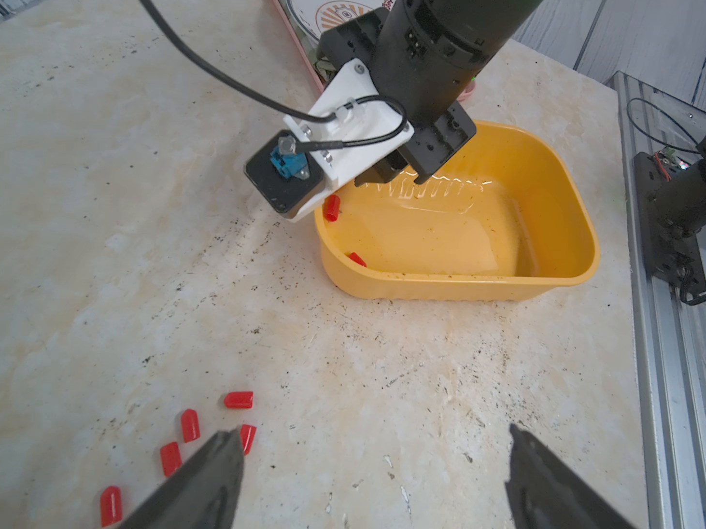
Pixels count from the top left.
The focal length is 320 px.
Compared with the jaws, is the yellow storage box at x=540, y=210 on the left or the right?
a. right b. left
a

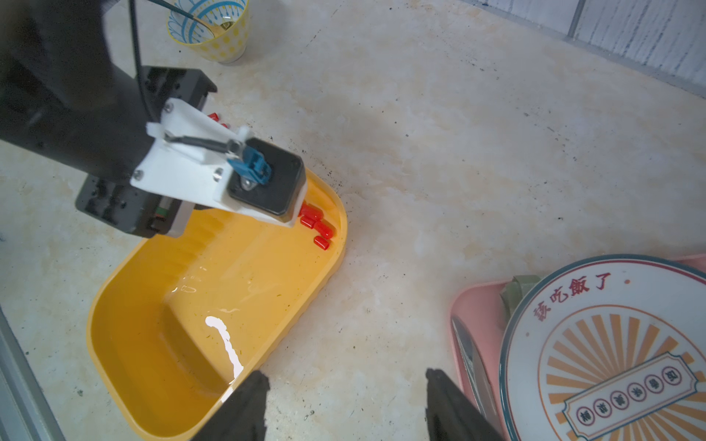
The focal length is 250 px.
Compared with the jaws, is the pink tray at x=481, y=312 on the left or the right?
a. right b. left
a

